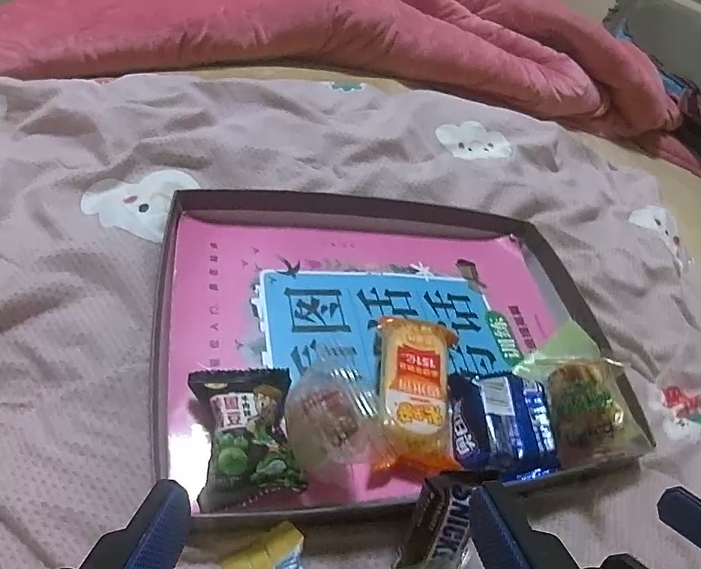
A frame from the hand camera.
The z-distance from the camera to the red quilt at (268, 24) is 60 centimetres.
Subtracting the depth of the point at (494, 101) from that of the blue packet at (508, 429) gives -55 centimetres.
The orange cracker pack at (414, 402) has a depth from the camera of 23 centimetres.
